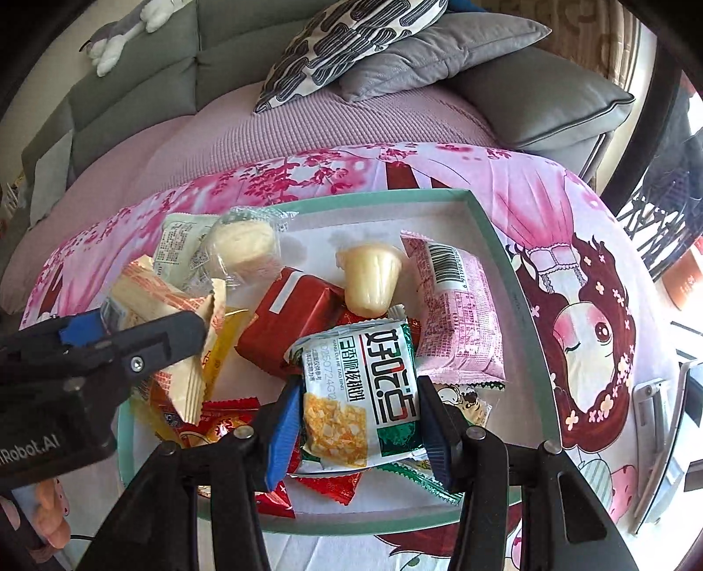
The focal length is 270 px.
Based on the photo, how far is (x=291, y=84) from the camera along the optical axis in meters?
0.32

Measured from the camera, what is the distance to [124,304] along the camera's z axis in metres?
0.10

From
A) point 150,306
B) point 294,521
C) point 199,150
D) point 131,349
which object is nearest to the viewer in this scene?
point 131,349

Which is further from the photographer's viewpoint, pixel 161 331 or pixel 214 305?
pixel 214 305

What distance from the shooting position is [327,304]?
0.544 ft

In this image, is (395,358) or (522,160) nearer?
(395,358)

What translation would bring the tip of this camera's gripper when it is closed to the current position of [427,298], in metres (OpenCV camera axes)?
(0.040, -0.043, 0.025)

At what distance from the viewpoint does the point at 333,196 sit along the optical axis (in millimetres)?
207

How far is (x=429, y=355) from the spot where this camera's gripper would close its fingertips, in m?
0.04

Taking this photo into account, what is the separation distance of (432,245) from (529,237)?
0.13 meters

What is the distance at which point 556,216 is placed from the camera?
22.1 centimetres

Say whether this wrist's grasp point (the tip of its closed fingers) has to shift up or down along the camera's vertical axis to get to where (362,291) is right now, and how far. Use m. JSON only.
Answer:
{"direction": "up", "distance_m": 0.047}

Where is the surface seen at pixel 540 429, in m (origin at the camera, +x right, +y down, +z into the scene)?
(0.113, 0.074, 0.127)

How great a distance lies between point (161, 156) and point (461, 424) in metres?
0.63

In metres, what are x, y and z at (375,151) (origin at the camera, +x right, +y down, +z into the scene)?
(0.022, -0.187, 0.278)

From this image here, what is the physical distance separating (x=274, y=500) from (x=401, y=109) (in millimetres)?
483

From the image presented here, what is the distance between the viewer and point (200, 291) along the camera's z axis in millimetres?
157

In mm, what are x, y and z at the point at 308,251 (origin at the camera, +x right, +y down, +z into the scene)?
(-40, -49, 217)

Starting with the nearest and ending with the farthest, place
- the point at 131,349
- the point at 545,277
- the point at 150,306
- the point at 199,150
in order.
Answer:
the point at 131,349 → the point at 150,306 → the point at 545,277 → the point at 199,150

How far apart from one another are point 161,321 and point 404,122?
396 millimetres

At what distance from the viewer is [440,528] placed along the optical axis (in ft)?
0.39

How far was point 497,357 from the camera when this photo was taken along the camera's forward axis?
13.3cm

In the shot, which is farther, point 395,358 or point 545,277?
point 545,277

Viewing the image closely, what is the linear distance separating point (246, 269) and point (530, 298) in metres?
0.21

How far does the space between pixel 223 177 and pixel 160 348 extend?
0.30 meters

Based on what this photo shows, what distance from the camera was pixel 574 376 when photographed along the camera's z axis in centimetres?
14.8

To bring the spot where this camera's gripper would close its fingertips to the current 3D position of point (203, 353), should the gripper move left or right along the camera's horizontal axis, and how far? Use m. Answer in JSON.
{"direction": "left", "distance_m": 0.068}
